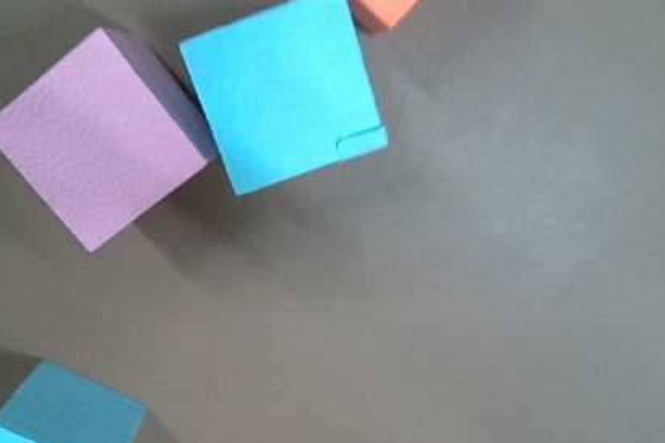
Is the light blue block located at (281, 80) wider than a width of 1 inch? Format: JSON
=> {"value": true}
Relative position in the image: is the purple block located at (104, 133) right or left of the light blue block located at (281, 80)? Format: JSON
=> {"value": "left"}
